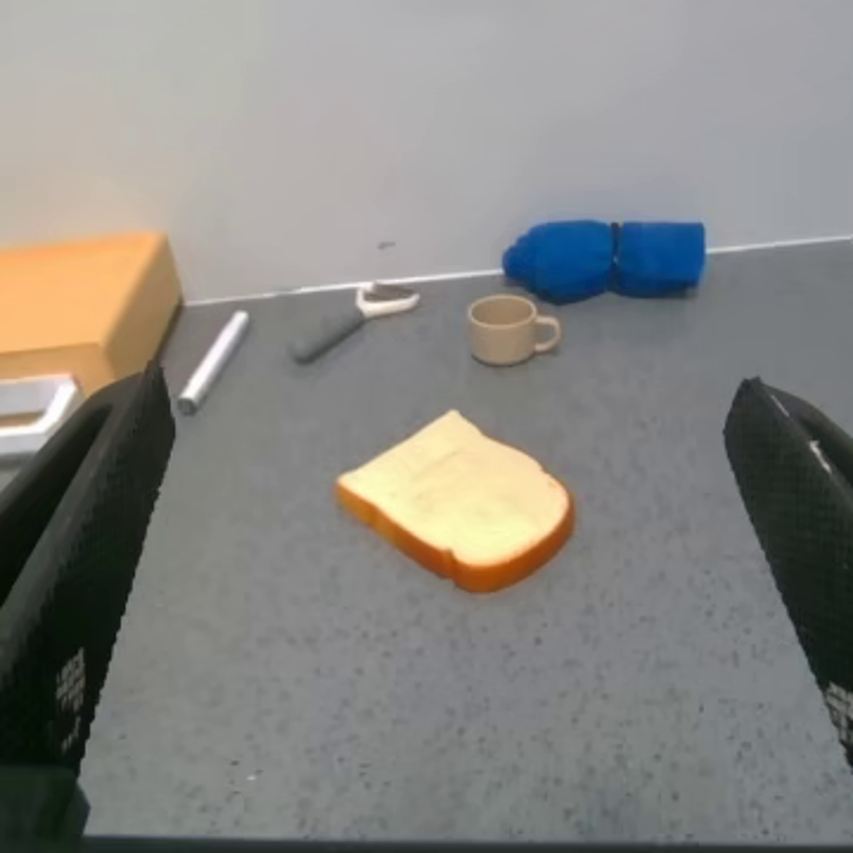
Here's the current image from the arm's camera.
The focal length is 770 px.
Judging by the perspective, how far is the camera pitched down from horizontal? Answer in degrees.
37

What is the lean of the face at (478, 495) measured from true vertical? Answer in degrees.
89

